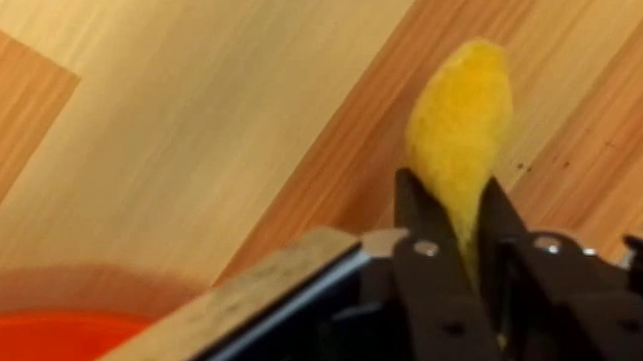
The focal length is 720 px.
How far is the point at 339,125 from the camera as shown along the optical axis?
0.20 meters

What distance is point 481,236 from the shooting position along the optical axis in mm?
147

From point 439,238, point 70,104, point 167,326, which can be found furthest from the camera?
point 70,104

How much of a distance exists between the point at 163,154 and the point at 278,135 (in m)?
0.03

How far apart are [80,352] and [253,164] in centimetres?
6.9

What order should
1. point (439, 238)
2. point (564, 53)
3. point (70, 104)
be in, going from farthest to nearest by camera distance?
point (564, 53) → point (70, 104) → point (439, 238)

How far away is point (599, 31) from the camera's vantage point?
7.95 inches

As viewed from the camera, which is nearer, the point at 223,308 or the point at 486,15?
the point at 223,308

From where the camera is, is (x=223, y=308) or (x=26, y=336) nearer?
(x=223, y=308)

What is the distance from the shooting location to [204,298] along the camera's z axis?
110 mm

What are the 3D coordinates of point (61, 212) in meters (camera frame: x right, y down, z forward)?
(-0.067, 0.008, 0.188)

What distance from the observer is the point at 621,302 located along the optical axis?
10.3 centimetres

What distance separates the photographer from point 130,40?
0.577ft

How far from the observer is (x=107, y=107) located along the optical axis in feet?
0.59

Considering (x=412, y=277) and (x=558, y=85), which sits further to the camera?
(x=558, y=85)

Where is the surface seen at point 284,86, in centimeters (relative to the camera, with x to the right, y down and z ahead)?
(-1.0, -2.5, 18.9)

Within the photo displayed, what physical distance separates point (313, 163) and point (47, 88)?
7.0cm

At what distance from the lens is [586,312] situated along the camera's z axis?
0.10 metres

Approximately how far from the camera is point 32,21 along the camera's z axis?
6.67 inches

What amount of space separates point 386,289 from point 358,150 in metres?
0.08

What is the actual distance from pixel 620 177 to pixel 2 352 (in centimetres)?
18.4

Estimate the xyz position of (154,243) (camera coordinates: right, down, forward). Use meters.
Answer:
(-0.045, 0.017, 0.197)

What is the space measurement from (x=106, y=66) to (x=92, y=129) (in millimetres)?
17
